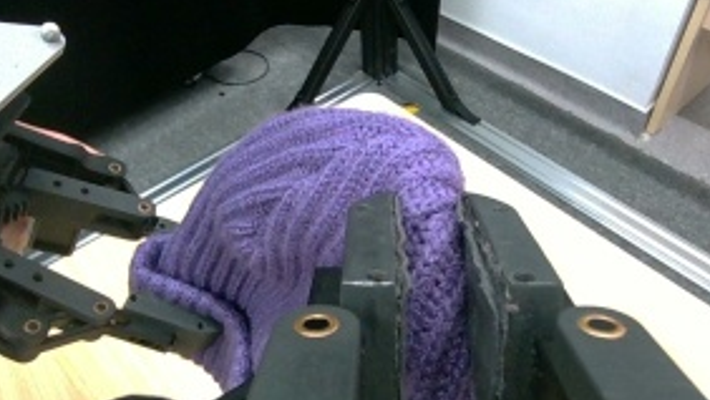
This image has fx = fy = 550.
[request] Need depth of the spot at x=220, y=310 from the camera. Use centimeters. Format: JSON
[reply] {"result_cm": 20.3}
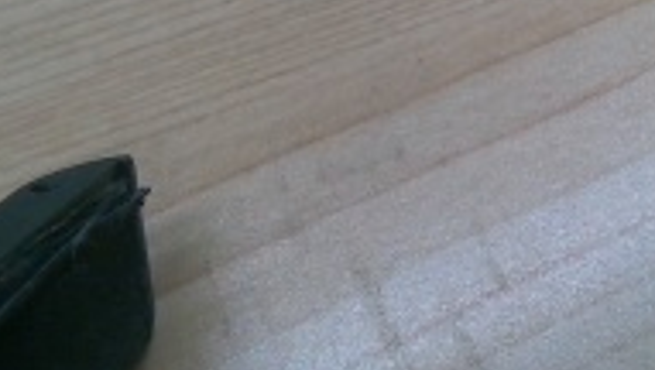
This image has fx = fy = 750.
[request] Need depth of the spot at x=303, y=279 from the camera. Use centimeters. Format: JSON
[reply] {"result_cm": 10.3}
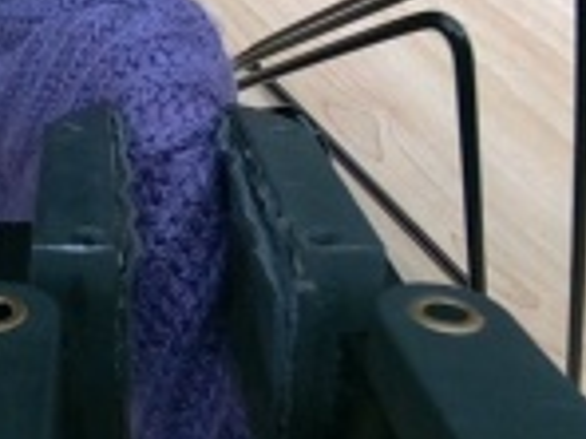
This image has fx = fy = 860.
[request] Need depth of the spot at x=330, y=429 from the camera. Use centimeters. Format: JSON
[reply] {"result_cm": 8.4}
